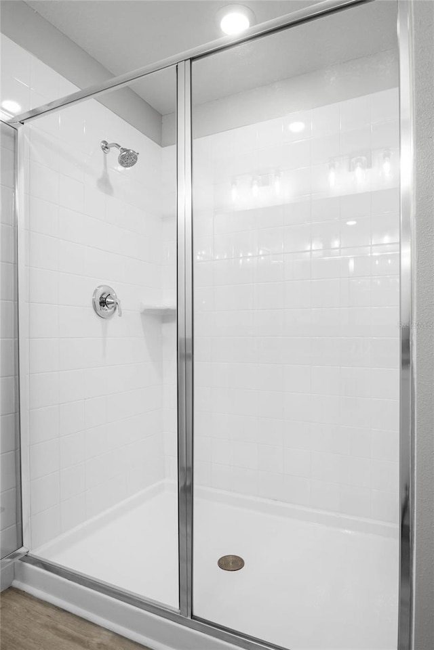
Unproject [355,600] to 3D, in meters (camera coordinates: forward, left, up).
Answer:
(1.38, -0.47, -0.94)

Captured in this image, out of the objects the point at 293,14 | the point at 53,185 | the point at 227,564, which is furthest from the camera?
the point at 53,185

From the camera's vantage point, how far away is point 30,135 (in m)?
1.67

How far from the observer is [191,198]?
4.32 ft

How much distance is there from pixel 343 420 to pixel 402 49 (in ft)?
4.31

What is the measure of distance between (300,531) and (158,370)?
0.92 meters

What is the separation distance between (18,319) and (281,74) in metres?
1.41

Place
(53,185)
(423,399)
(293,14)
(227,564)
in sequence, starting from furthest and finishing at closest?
(53,185), (227,564), (293,14), (423,399)

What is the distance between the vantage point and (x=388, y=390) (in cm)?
160

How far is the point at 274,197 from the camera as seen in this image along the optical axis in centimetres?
173

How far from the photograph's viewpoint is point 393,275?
1.61 metres

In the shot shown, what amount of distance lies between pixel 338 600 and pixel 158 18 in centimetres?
237

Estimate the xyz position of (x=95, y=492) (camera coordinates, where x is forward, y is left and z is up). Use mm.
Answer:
(1835, 545, -756)

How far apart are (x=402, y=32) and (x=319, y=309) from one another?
39.5 inches

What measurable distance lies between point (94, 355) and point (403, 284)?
1.36 metres

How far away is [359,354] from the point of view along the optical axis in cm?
167

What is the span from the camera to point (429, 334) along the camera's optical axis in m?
0.80

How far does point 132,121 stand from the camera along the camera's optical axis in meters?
1.75

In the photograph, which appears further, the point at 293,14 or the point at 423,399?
the point at 293,14

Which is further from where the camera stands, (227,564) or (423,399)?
(227,564)

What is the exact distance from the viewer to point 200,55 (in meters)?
1.29

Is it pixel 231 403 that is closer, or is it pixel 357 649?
pixel 357 649

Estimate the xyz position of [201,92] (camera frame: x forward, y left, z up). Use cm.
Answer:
(137, 5, 78)
